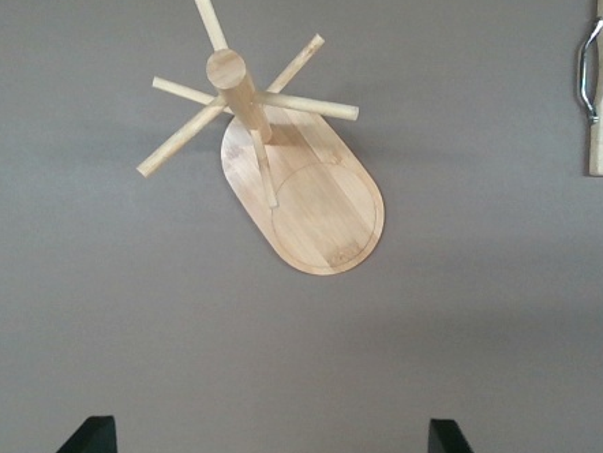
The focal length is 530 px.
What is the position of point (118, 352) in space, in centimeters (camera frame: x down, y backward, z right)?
(15.1, -62.5, -21.9)

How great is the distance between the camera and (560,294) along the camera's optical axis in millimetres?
623

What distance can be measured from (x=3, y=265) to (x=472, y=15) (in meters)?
0.618

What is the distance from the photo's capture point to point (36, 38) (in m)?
0.613

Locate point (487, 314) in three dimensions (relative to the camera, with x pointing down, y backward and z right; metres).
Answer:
(0.105, -0.624, 0.222)

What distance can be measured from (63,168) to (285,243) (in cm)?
27.3

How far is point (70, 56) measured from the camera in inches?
24.18

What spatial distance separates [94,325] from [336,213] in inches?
12.41

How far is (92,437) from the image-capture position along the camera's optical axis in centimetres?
13.4

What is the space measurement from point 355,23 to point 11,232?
0.467 meters

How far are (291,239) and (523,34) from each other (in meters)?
0.356

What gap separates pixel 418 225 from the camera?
620mm

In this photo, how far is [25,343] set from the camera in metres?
0.625

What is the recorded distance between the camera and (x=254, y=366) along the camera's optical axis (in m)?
0.626

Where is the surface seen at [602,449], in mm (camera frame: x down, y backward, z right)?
(274, -629, 369)

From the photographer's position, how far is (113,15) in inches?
24.12

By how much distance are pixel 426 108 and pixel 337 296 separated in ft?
0.793

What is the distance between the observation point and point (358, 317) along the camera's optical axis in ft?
2.047
